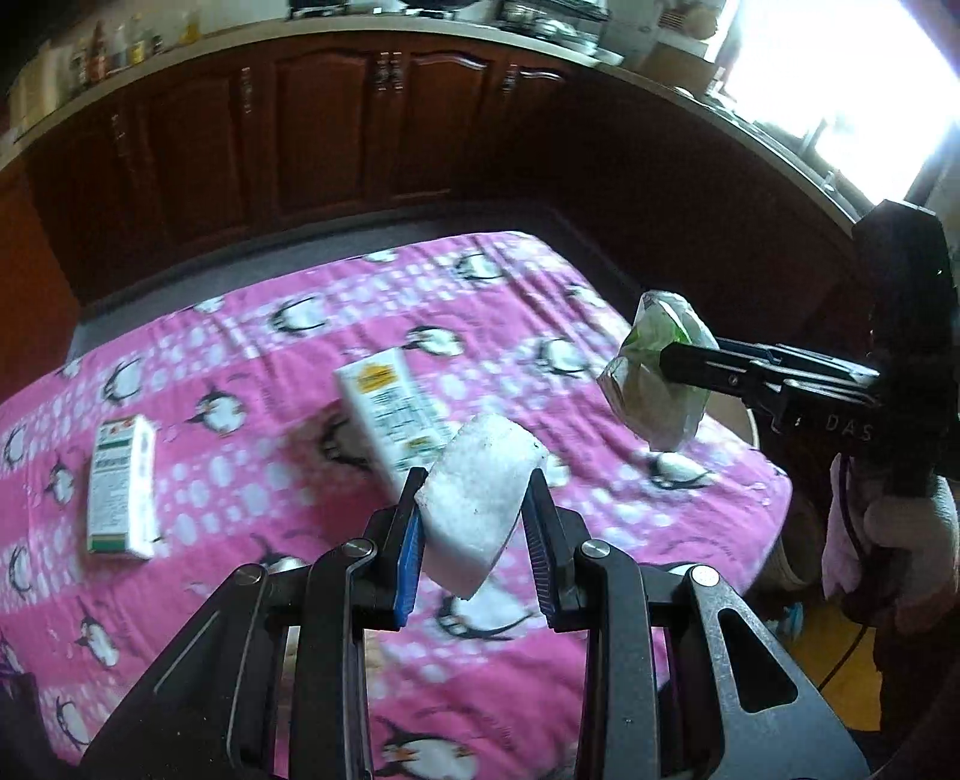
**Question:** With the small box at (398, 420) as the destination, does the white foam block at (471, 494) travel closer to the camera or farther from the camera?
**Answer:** farther

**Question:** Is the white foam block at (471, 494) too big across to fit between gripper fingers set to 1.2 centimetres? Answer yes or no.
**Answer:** yes

